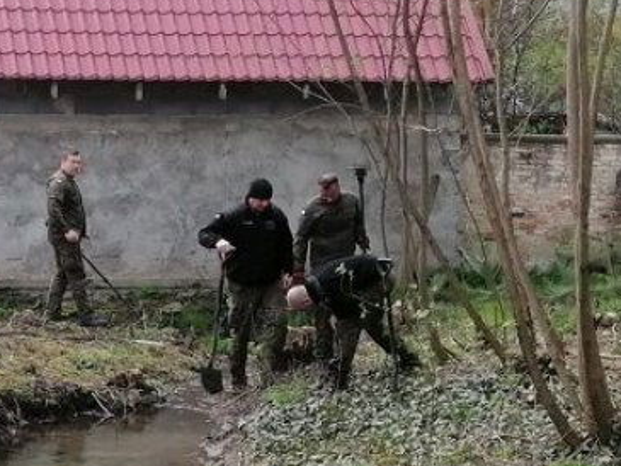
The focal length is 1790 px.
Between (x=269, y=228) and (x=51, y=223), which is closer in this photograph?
(x=269, y=228)

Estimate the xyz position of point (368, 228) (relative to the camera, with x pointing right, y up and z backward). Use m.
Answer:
(0.69, 0.05, -21.63)

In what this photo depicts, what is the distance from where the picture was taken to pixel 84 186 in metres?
20.7

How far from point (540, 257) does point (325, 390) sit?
8.98m

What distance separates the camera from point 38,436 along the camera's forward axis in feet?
47.1

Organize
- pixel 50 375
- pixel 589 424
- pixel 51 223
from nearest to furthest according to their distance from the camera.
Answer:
pixel 589 424, pixel 50 375, pixel 51 223

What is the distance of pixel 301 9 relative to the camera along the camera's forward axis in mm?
21636

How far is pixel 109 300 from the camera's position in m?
20.4

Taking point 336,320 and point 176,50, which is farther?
point 176,50

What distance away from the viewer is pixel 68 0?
21.0 meters

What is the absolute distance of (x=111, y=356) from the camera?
1693cm

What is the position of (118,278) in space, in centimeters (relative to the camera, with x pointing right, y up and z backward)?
(-225, -53, -2091)

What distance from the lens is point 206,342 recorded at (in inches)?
727

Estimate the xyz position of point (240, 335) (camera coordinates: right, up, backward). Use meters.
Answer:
(-0.60, -0.89, -15.42)

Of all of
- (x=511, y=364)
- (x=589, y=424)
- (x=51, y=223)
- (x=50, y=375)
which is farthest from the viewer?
(x=51, y=223)

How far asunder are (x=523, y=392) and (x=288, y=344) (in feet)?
11.5

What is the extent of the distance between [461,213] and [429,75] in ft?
6.94

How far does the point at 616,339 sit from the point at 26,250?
732 centimetres

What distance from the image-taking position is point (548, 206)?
22.5 metres

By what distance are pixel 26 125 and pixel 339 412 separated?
8.73 meters

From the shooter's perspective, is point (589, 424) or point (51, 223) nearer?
point (589, 424)

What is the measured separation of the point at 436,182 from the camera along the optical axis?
17.3 m

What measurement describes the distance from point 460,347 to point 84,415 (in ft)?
11.1
